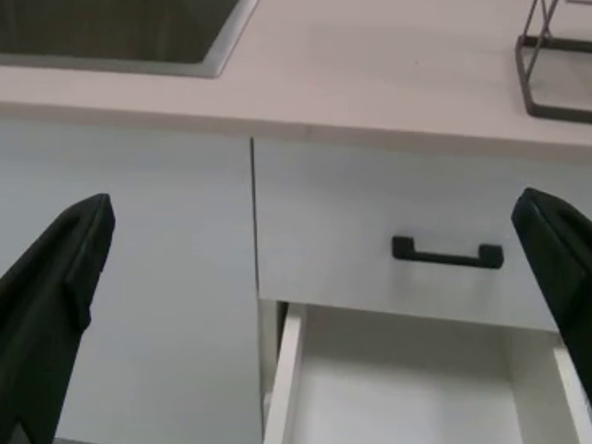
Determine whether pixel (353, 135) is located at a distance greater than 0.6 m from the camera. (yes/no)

No

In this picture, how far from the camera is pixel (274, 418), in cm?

About 53.8 cm

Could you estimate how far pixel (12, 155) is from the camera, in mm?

About 512 mm

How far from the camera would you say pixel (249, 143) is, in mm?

About 471 mm

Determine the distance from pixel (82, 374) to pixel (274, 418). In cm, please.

About 35.3 cm

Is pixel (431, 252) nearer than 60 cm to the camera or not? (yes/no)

Yes

